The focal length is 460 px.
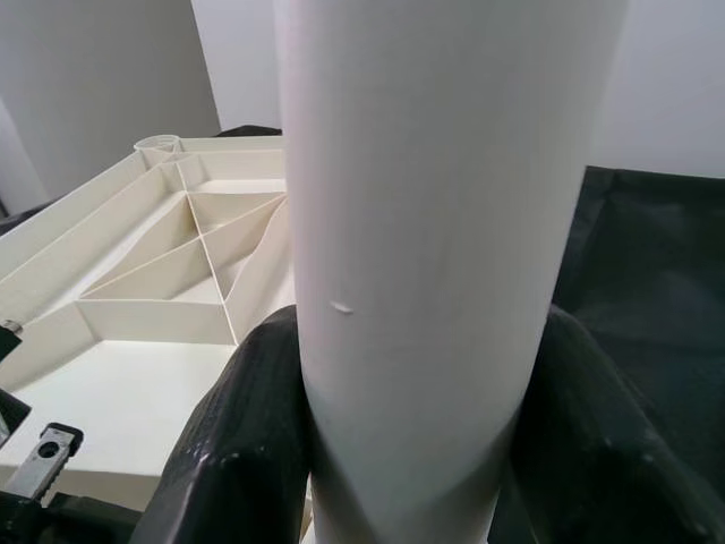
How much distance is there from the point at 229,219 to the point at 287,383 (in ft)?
1.334

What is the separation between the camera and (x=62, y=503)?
161mm

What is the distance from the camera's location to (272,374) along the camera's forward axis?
64mm

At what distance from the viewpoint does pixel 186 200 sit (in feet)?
1.484

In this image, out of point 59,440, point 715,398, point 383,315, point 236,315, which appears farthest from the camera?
point 236,315

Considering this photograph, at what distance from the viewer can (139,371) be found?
0.290 metres

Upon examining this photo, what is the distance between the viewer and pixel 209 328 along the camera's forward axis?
0.992 ft

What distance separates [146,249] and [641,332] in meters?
0.376

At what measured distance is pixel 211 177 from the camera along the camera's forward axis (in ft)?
1.830

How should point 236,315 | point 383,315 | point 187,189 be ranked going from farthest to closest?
point 187,189 > point 236,315 > point 383,315

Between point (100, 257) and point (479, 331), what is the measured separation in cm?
44.3

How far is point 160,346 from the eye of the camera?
310 millimetres

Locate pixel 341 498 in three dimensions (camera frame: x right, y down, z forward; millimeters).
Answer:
(-3, 34, 68)

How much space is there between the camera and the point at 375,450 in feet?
0.201

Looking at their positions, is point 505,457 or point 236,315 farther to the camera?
point 236,315

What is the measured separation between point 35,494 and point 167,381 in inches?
4.98

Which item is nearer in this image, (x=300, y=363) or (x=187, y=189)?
(x=300, y=363)

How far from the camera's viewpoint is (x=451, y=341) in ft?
0.178

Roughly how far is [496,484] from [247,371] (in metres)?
0.043

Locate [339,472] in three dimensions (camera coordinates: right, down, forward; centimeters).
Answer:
(-0.3, 2.9, 6.6)

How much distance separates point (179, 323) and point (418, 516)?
0.274 m

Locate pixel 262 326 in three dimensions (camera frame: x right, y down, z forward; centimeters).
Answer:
(-1.6, 0.9, 7.3)

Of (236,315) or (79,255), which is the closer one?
(236,315)
